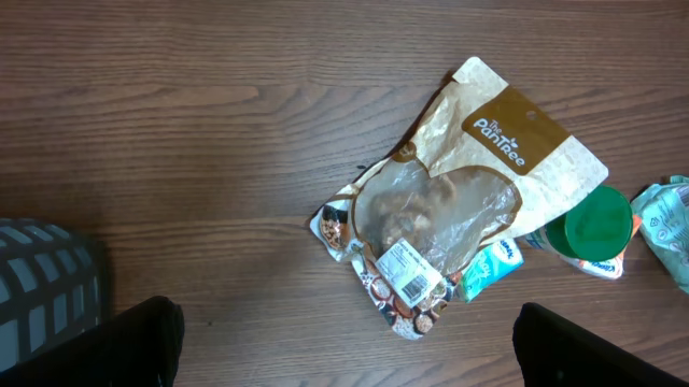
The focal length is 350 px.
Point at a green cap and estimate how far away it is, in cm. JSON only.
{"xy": [589, 232], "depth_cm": 28.7}
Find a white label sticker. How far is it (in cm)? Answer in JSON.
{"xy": [407, 272], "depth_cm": 29.3}
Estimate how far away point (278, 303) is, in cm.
33.3
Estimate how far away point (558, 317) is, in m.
0.08
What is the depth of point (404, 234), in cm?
30.0
